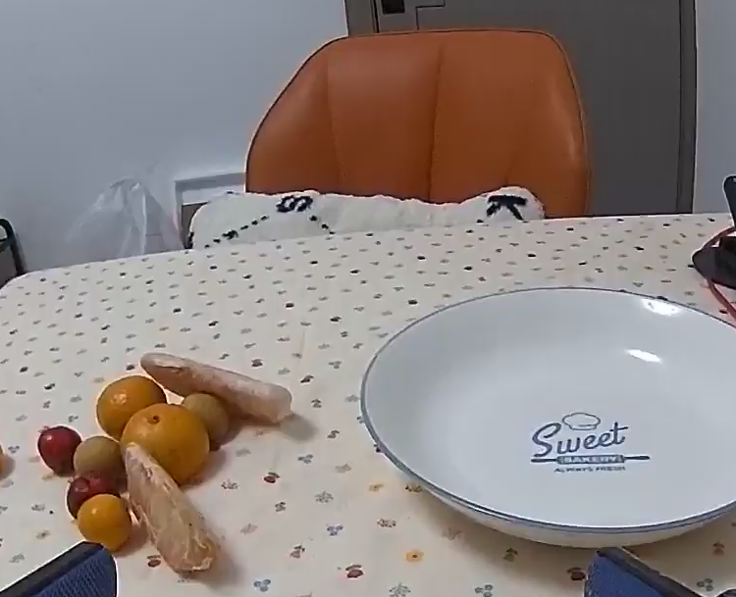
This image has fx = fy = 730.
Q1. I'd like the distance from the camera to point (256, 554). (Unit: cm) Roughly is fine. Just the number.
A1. 29

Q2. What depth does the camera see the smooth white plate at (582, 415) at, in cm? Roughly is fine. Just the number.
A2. 36

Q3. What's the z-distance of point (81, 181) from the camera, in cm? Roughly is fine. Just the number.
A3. 190

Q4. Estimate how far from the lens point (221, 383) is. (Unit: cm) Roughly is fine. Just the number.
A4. 37

